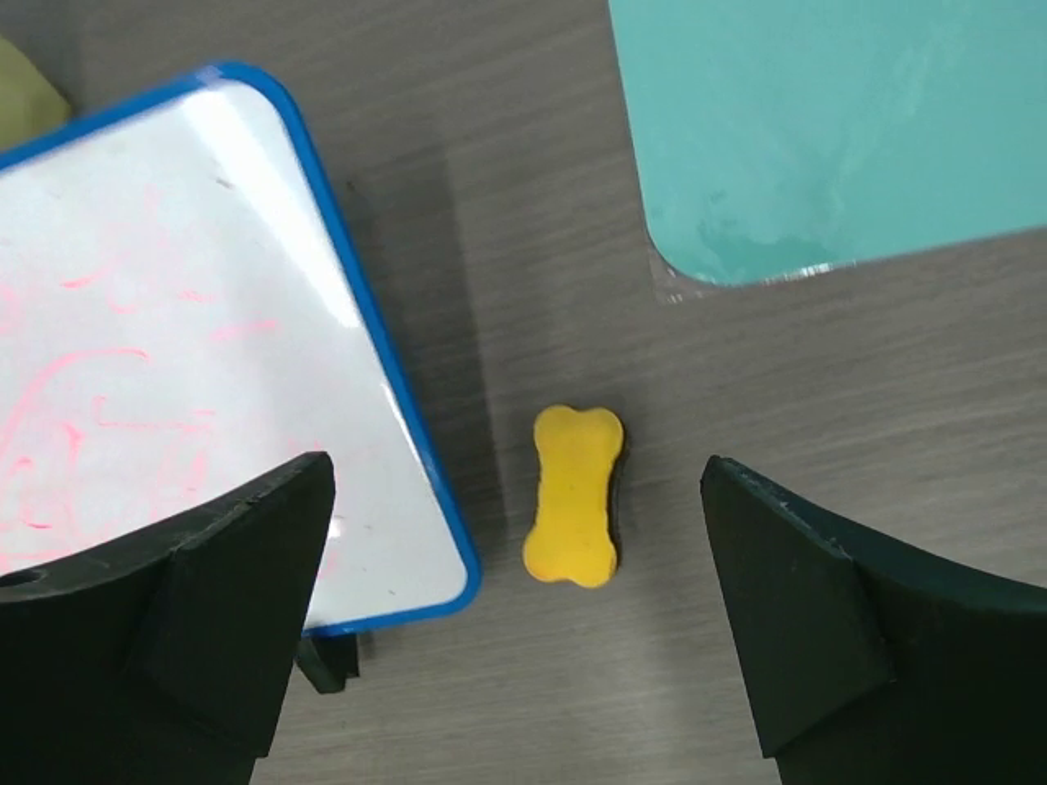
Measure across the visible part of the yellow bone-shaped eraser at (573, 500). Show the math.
Physical size ≈ 7.1 cm
Opposite edges: (568, 581), (580, 408)
Size in pixels = √((580 - 568)² + (581 - 408)²) = 173 px
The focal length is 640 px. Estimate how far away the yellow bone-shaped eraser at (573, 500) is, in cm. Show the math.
Depth = focal length · physical size / size in pixels = 640 · 7.1 / 173 = 26.3 cm
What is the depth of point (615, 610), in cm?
27.3
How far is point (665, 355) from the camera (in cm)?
27.9
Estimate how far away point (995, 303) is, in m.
0.248
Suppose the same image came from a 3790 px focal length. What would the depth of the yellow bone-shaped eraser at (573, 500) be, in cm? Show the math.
Depth = focal length · physical size / size in pixels = 3790 · 7.1 / 173 = 155.5 cm
